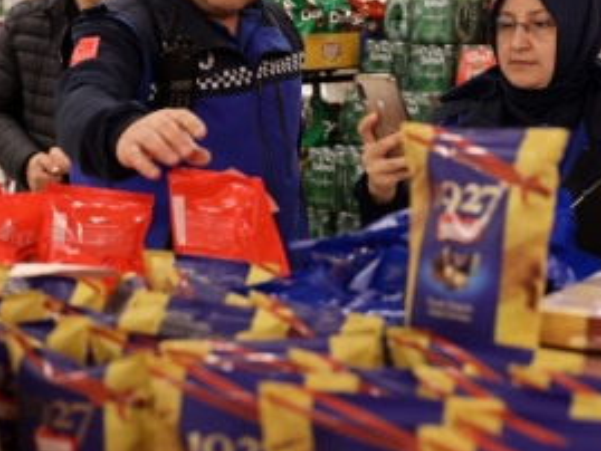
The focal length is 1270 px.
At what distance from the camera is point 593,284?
164cm

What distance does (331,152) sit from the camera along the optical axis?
5.37 m

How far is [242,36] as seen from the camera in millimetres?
2688

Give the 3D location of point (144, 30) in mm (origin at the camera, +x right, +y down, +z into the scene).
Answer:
(-312, -391, 2560)

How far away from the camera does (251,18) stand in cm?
272

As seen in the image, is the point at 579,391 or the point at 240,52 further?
the point at 240,52

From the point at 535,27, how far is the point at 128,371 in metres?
1.69

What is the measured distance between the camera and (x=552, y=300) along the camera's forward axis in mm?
1511

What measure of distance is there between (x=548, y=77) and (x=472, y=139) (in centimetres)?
145

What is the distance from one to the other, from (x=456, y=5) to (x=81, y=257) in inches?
144

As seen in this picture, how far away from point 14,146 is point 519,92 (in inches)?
72.6

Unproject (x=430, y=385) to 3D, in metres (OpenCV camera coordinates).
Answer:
(0.12, 0.15, 1.19)

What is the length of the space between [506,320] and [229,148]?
1.43 m

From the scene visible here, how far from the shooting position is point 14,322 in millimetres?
1447

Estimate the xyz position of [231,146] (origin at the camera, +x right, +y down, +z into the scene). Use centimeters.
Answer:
(-14, -17, 266)

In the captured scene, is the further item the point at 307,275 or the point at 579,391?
the point at 307,275

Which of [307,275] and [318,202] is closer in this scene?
[307,275]

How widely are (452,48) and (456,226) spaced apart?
415 cm

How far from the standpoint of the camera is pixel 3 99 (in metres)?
4.22

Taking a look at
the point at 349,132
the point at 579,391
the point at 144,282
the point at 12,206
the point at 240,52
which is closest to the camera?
the point at 579,391

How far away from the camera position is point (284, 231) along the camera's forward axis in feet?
9.29

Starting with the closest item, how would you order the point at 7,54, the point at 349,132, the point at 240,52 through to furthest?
the point at 240,52, the point at 7,54, the point at 349,132

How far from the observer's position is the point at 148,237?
249cm
